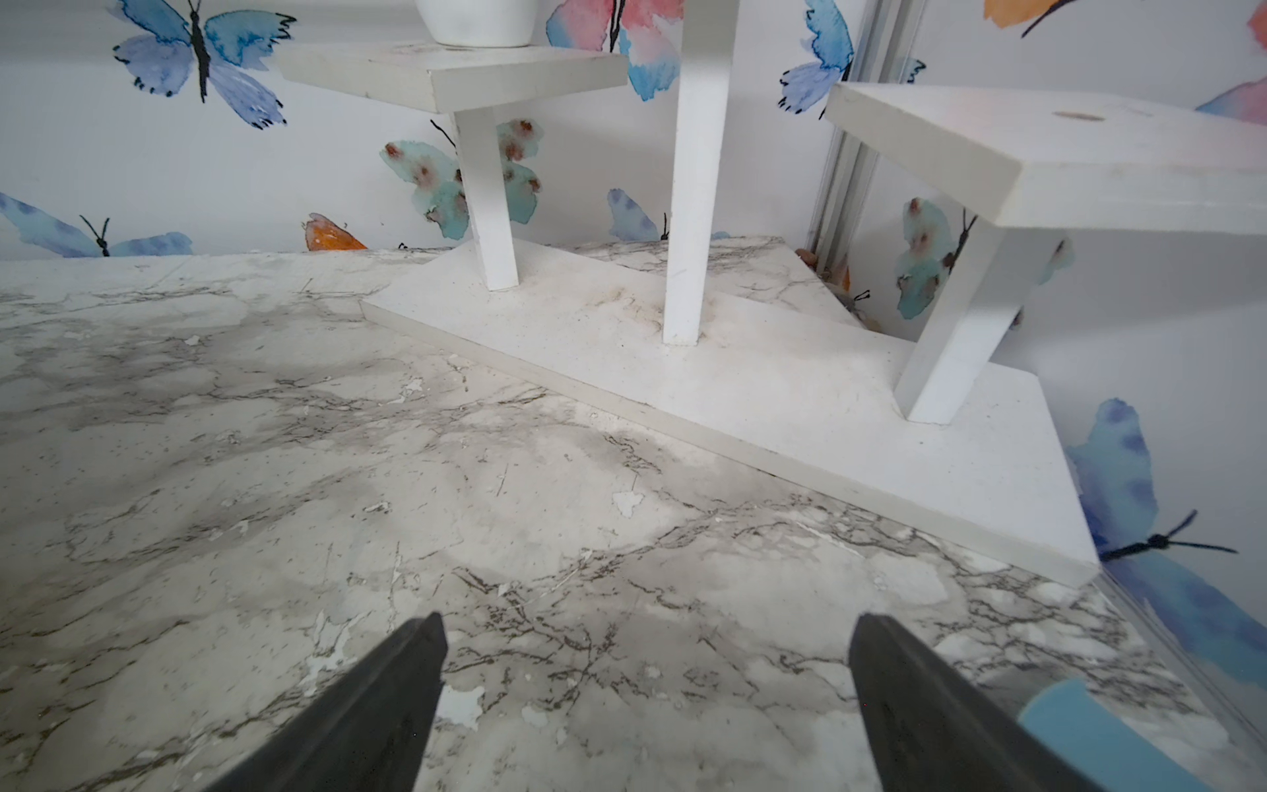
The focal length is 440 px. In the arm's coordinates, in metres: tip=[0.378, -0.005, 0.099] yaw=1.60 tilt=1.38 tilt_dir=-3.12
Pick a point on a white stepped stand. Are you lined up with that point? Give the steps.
White stepped stand: at (755, 385)
Going straight down, the gripper lands at: (630, 777)
Gap right in the picture ≈ 0.076 m
Gap up in the picture ≈ 0.183 m
Picture right, in the arm's axes = (cos(yaw), sin(yaw)) = (cos(1.60), sin(1.60)) = (-0.029, 1.000)
Picture up, in the arm's axes = (-sin(yaw), cos(yaw)) = (-1.000, -0.029)
Move = gap right · picture right + gap up · picture up = 0.076 · (-0.029, 1.000) + 0.183 · (-1.000, -0.029) = (-0.185, 0.071) m
Goal = tip + move = (0.378, -0.005) + (-0.185, 0.071) = (0.193, 0.066) m
Length of the move = √((-0.185)² + 0.071²) = 0.198 m
Lined up (within 0.02 m)? 0.198 ≥ 0.02, so no
